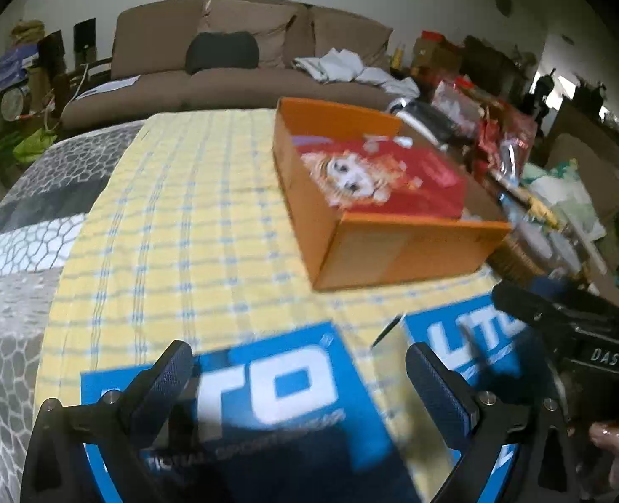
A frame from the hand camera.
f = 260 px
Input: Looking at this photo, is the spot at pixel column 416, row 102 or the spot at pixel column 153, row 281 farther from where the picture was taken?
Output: The spot at pixel column 416, row 102.
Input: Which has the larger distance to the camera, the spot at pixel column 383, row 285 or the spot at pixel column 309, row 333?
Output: The spot at pixel column 383, row 285 is the more distant one.
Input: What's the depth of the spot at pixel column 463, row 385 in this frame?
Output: The depth is 2.6 inches.
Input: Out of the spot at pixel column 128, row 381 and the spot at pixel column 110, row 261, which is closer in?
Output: The spot at pixel column 128, row 381, I think.
